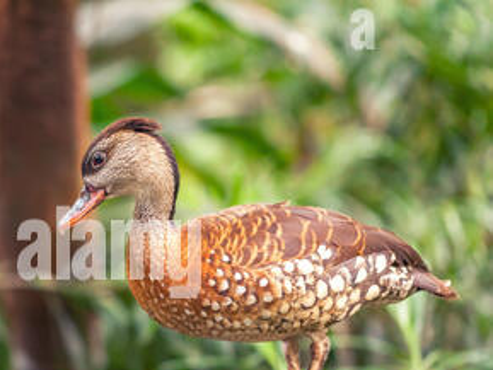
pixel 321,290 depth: 860 millimeters
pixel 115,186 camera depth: 838 millimeters
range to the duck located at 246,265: 859 millimeters
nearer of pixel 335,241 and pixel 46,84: pixel 335,241
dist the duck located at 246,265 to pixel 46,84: 397 millimeters
